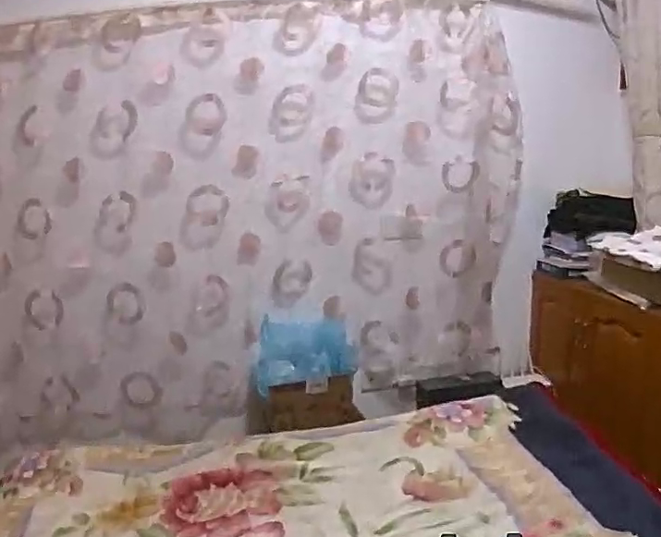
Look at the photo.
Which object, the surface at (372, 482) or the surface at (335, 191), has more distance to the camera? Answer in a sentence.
It's the surface at (335, 191).
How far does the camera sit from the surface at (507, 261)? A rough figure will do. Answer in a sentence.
Its depth is about 2.3 m.
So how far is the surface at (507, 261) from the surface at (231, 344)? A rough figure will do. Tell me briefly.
Somewhere around 1.1 m.
